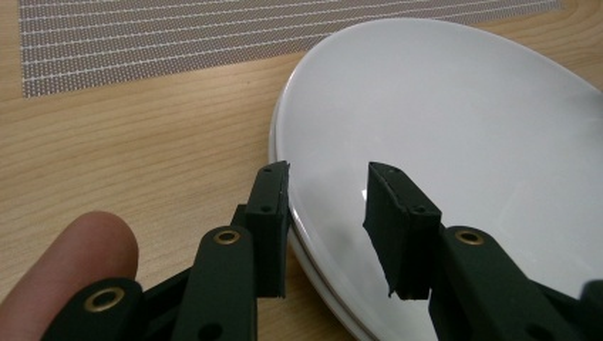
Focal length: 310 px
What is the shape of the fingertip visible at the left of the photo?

Rounded at the end

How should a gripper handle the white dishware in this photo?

It should grip the rim gently but securely and keep the dishware level while lifting it.

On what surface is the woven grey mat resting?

The woven grey mat is resting on a light wooden surface.

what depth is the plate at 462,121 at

0.186 meters

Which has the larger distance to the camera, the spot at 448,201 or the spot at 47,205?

The spot at 448,201

